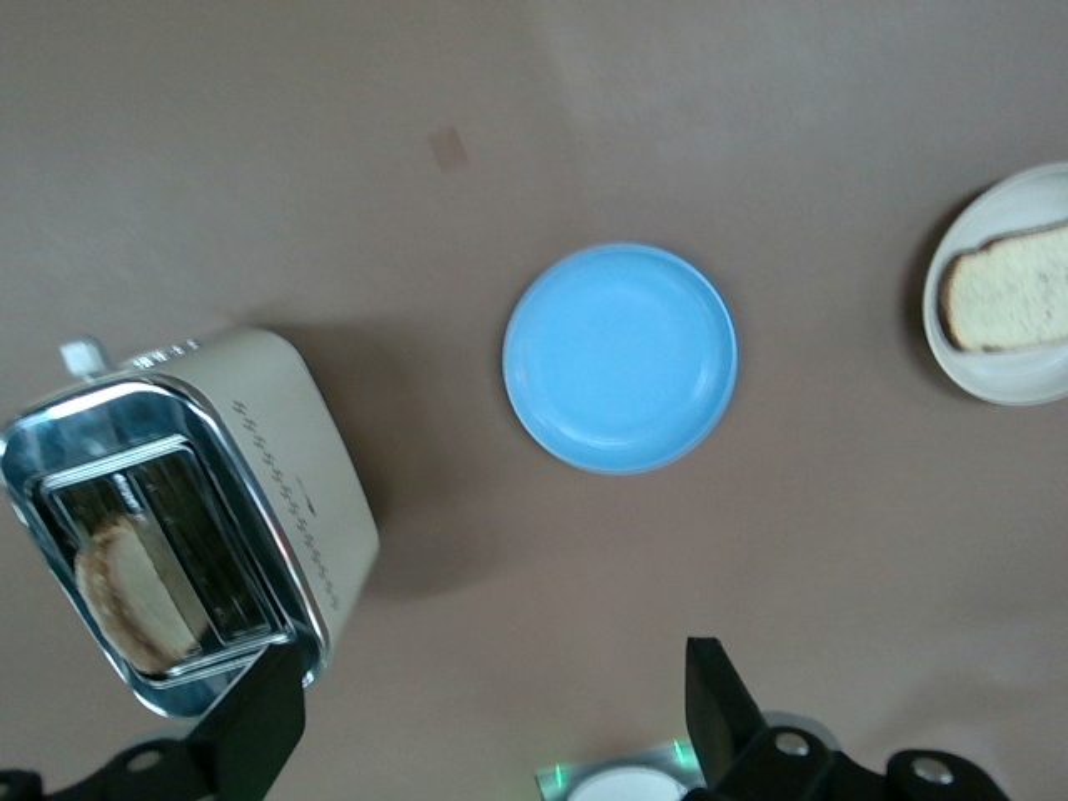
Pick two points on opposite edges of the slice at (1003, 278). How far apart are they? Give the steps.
Physical size ≈ 9.6 cm
Opposite edges: (1003, 237), (1003, 349)
Apparent size = 349 − 237 = 112 px
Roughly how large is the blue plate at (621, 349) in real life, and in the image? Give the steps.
Physical size ≈ 19.9 cm
Opposite edges: (504, 358), (736, 358)
Apparent size = 736 − 504 = 232 px
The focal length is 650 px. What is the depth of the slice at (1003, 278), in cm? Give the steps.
Distance from the camera = focal length × physical size / apparent size = 650 × 9.6 / 112 = 55.7 cm
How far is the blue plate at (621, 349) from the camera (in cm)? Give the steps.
Distance from the camera = focal length × physical size / apparent size = 650 × 19.9 / 232 = 55.8 cm
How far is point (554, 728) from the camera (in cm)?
69.3
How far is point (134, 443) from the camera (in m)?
0.397
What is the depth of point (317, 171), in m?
0.524
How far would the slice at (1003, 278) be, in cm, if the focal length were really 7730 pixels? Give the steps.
Distance from the camera = focal length × physical size / apparent size = 7730 × 9.6 / 112 = 662.6 cm
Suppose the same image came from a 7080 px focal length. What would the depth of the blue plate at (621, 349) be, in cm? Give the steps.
Distance from the camera = focal length × physical size / apparent size = 7080 × 19.9 / 232 = 607.3 cm
